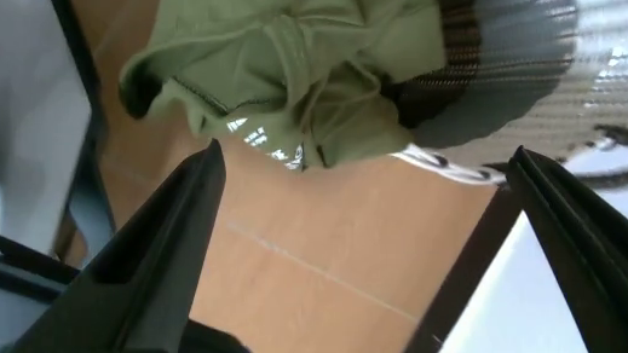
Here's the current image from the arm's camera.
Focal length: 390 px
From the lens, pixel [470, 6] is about 60.3 cm away.
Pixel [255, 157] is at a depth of 73.1 cm.
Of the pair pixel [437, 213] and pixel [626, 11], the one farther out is pixel [437, 213].
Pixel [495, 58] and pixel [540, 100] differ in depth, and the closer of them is pixel [540, 100].
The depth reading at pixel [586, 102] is 46.4 cm.
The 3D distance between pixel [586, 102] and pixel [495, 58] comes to 17.6 cm.
